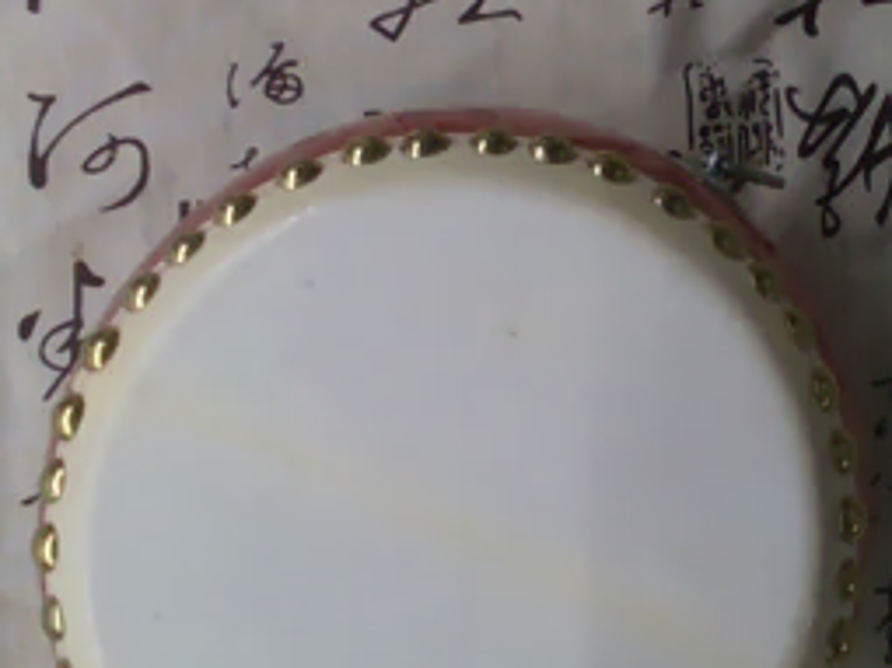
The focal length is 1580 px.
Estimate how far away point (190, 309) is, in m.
0.303
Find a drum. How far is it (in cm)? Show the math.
Pixel: (452, 522)
Opposite edges: (54, 432), (860, 487)
Span in pixels = sqrt((860 - 54)^2 + (487 - 432)^2) = 808 px
Real span: about 15.8 cm
Distance = focal length * real span / span in pixels = 1580 * 15.8 / 808 = 30.9 cm
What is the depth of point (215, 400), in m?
0.302
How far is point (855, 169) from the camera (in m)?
0.415
